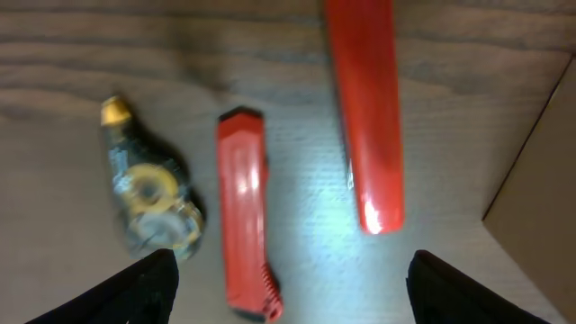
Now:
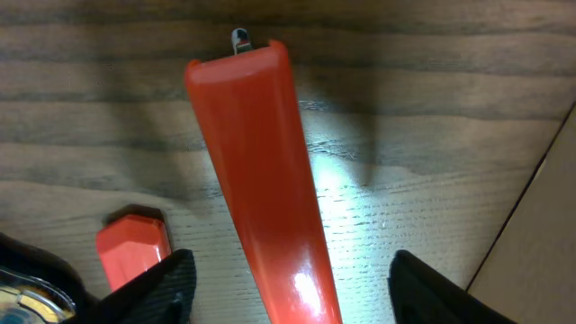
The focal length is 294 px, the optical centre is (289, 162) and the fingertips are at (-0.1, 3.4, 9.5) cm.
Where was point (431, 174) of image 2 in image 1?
[467, 94]
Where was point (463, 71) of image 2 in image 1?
[499, 8]
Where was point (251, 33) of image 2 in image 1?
out of view
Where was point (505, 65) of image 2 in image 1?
[529, 4]
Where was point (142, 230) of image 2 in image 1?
[251, 123]
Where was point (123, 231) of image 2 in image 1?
[238, 123]
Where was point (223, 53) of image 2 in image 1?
out of view
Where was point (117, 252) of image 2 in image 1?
[232, 138]
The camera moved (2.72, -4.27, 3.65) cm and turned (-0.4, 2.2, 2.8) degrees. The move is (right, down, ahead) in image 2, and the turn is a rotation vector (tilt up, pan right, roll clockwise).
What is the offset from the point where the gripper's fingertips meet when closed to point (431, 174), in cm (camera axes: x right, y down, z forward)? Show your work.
Same point in image 1: (467, 94)
Lens distortion: small
With the camera's turn undone = (467, 94) rotated by (0.4, -2.2, -2.8) degrees = (449, 85)
Shift in y = 85 - 174 = -89 px
Pixels from centre = 85 - 162 = -77 px
Depth = (focal length × move down - pixels from centre × move ahead) / shift = (294 × (-4.27) - (-77) × 3.65) / (-89) = (-1255.38 - (-281.05)) / (-89) = -974.33 / (-89) = 10.9 cm
Right of the camera = (x - centre x) × depth / focal length = (431 - 289) × 10.9 / 294 = 5.3 cm
Down from the camera = (y - centre y) × depth / focal length = (174 - 162) × 10.9 / 294 = 0.4 cm
Offset = (right, down, depth) - fingertips = (5.3, 0.4, 10.9) - (-0.1, 3.4, 9.5) = (5.4, -3.0, 1.4) cm
Between the fingers? no
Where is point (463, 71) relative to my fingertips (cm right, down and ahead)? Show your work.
Same point in image 1: (499, 8)
Lens distortion: small
With the camera's turn undone = (499, 8) rotated by (0.4, -2.2, -2.8) degrees = (476, 0)
Shift in y = 0 - 71 = -71 px
Pixels from centre = 0 - 162 = -162 px
Depth = (focal length × move down - pixels from centre × move ahead) / shift = (294 × (-4.27) - (-162) × 3.65) / (-71) = (-1255.38 - (-591.3)) / (-71) = -664.08 / (-71) = 9.4 cm
Right of the camera ≈ 5.7 cm
Down from the camera ≈ -3.0 cm
Offset = (right, down, depth) - fingertips = (5.7, -3.0, 9.4) - (-0.1, 3.4, 9.5) = (5.8, -6.4, -0.1) cm
Between the fingers? no
